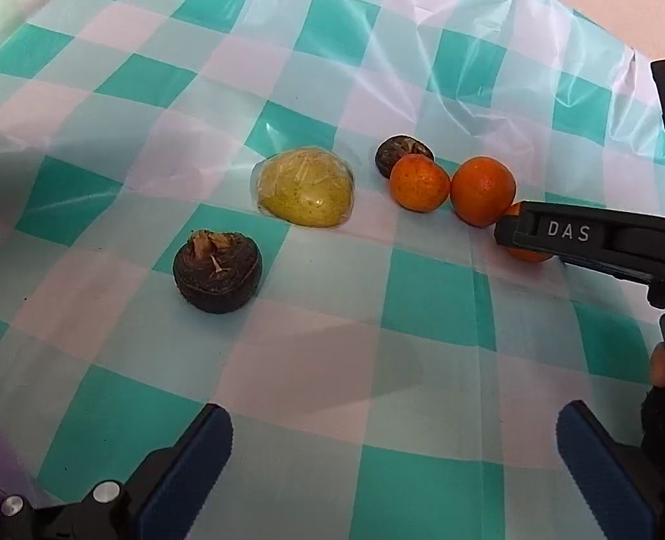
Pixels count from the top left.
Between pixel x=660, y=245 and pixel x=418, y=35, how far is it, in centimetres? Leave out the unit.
25.8
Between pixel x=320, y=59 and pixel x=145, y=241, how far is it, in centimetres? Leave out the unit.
19.5
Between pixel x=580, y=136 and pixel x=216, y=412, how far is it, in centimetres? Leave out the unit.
33.4
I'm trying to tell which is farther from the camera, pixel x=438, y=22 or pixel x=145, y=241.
pixel x=438, y=22
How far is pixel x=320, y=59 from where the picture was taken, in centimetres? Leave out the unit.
28.4
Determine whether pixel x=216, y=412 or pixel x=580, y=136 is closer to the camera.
pixel x=216, y=412
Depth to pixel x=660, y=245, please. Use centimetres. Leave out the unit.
9.1
